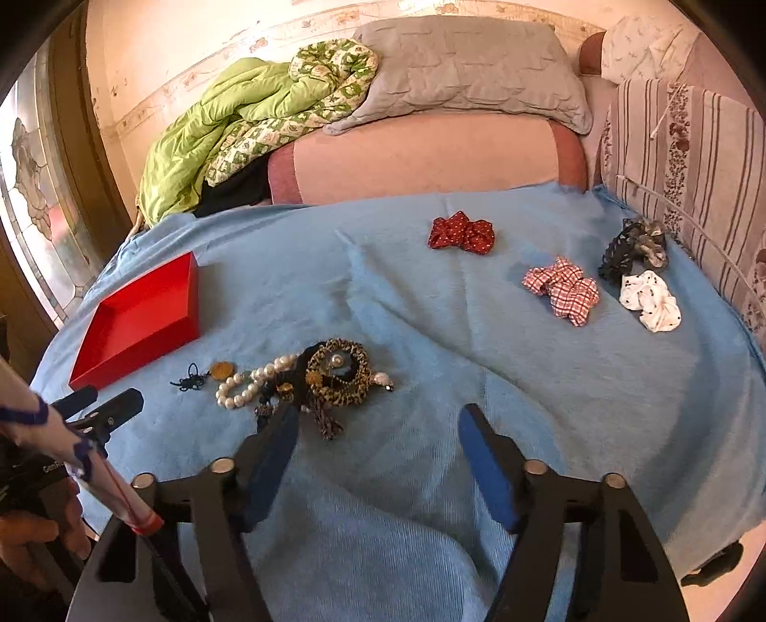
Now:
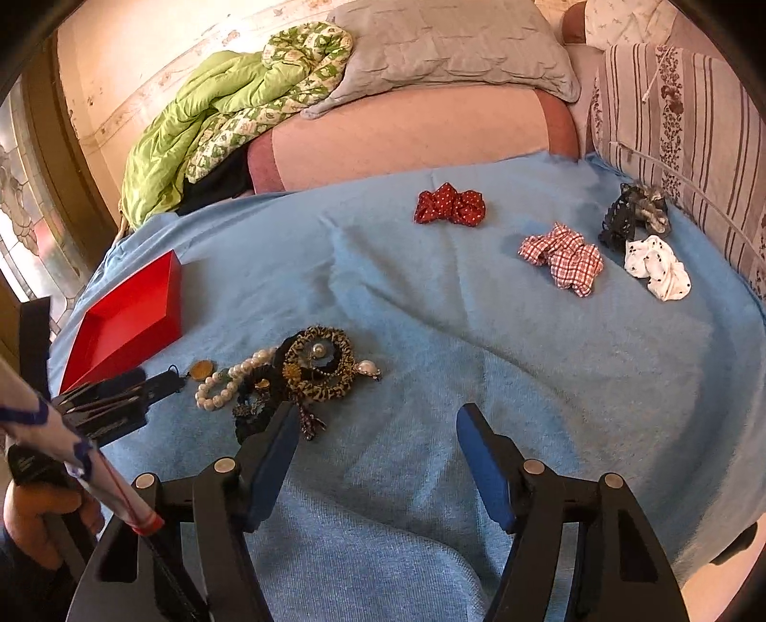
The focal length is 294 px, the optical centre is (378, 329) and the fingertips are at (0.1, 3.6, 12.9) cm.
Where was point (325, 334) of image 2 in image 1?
[345, 346]
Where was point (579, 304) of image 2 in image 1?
[574, 332]
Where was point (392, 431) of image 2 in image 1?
[402, 434]
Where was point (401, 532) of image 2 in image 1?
[408, 522]
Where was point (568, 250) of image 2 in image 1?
[568, 283]
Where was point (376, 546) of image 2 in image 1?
[385, 534]
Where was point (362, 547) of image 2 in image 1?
[372, 535]
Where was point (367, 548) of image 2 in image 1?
[377, 536]
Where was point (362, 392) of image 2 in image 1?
[376, 400]
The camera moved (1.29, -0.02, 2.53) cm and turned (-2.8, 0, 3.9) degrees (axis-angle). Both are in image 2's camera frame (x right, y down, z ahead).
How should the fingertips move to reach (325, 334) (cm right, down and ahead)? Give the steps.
In image 1: (345, 346)
Lens distortion: small
Without the rotation = (345, 346) rotated by (2.8, 0, -3.9) degrees = (346, 334)
Parallax in x = 346 - 325 = 21 px
Pixels from centre = 346 - 378 = -32 px
Depth = (focal length × move right - pixels from centre × move ahead) / parallax = (294 × 1.29 - (-32) × 2.53) / 21 = (379.26 - (-80.96)) / 21 = 460.22 / 21 = 21.9 cm
Right of the camera = (x - centre x) × depth / focal length = (325 - 378) × 21.9 / 294 = -3.9 cm
Down from the camera = (y - centre y) × depth / focal length = (334 - 329) × 21.9 / 294 = 0.4 cm
Offset = (right, down, depth) - fingertips = (-3.9, 0.4, 21.9) - (0.1, 3.6, 12.9) = (-4.0, -3.2, 9.0) cm
Between the fingers? no
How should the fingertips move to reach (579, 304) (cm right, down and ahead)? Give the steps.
In image 1: (574, 332)
Lens distortion: too large to triangulate
Estimated depth ≈ 21.4 cm
Right of the camera ≈ 17.7 cm
Down from the camera ≈ -2.2 cm
Offset = (right, down, depth) - fingertips = (17.7, -2.2, 21.4) - (0.1, 3.6, 12.9) = (17.6, -5.8, 8.5) cm
Between the fingers? no
